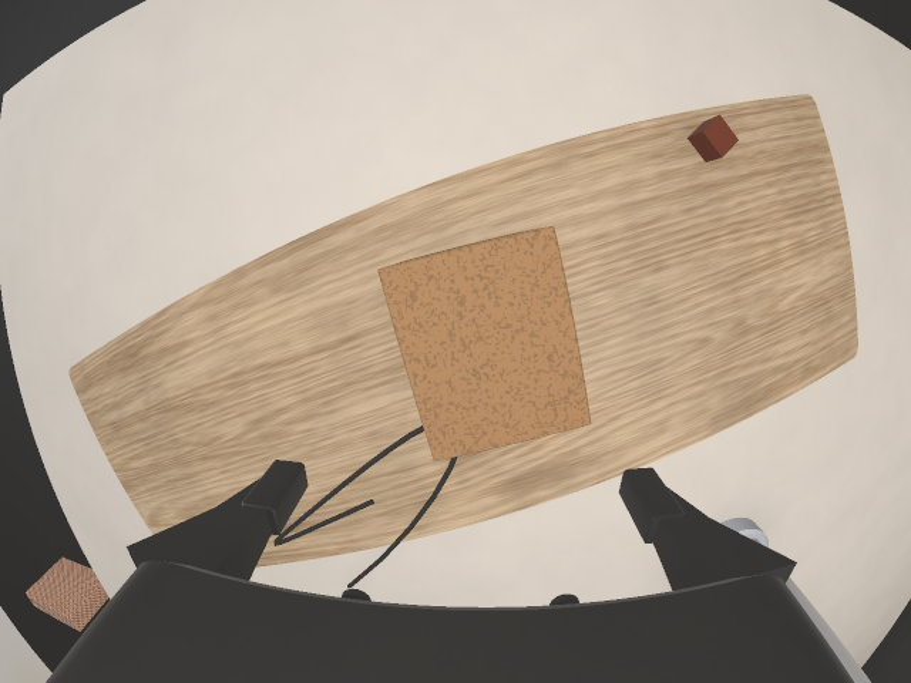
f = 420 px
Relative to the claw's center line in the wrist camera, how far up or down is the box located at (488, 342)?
Up by 3.0 cm.
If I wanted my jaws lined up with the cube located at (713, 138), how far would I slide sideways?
Right by 14.4 cm.
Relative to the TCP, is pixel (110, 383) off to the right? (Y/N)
N.
